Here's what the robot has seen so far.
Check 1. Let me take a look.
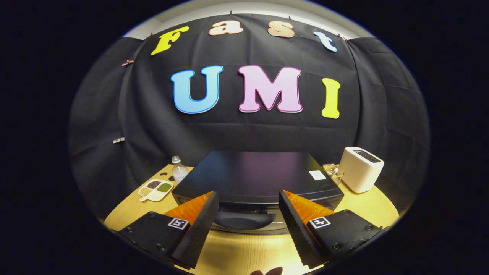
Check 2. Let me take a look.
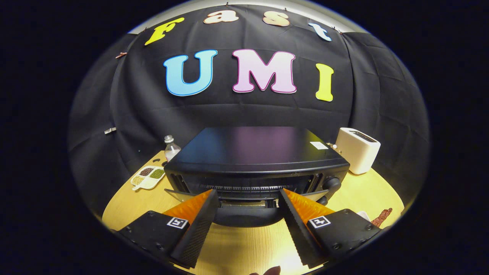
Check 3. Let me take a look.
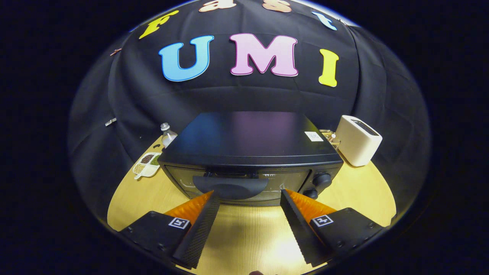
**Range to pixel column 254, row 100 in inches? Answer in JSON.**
{"estimate_in": 26.2}

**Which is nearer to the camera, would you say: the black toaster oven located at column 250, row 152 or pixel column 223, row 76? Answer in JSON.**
{"estimate": "black toaster oven located at column 250, row 152"}

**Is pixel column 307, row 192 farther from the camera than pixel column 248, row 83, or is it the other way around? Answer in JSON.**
{"estimate": "pixel column 248, row 83"}

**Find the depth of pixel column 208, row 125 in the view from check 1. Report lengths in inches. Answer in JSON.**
{"estimate_in": 25.6}

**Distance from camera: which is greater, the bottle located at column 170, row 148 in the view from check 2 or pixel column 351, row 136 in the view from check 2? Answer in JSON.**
{"estimate": "pixel column 351, row 136 in the view from check 2"}

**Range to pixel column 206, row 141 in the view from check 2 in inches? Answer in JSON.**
{"estimate_in": 10.1}

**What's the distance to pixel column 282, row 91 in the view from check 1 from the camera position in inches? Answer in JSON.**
{"estimate_in": 23.5}

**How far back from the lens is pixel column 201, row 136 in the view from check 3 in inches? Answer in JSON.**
{"estimate_in": 8.9}

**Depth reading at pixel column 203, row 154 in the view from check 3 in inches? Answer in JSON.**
{"estimate_in": 7.0}

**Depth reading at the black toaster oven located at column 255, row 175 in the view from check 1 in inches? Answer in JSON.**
{"estimate_in": 9.4}

